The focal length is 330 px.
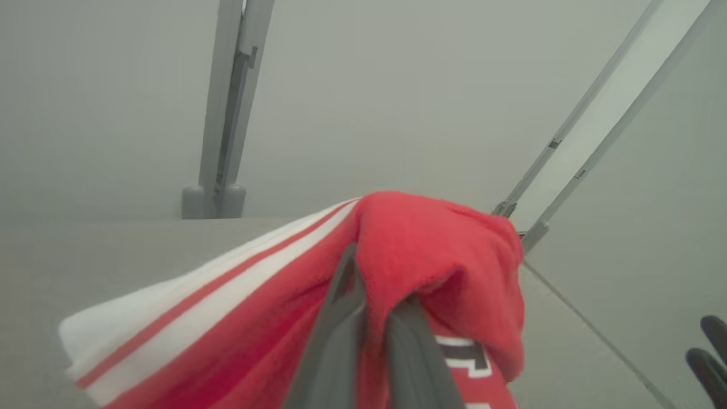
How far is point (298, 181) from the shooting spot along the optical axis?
0.739m

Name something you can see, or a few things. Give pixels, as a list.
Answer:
- red cloth (436, 241)

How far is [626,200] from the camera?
906 millimetres

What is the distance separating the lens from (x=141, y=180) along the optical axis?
1.871ft

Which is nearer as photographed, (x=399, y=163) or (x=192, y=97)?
(x=192, y=97)

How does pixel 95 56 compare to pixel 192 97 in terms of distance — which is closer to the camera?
pixel 95 56

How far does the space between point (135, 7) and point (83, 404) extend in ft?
1.470

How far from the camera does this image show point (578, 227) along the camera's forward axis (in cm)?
102.3

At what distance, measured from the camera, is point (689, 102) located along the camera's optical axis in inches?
31.03

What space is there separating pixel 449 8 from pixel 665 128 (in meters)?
0.693

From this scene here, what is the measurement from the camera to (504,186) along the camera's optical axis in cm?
112.8

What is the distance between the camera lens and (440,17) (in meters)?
0.617

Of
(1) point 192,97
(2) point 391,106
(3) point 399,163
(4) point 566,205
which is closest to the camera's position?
(1) point 192,97

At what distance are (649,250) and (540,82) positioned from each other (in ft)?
1.732

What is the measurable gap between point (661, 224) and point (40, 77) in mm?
1276

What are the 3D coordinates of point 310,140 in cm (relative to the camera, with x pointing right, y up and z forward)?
(-10.8, 12.9, 68.1)

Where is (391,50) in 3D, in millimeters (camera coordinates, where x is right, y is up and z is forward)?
(50, 288, 621)

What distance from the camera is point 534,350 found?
1.299ft
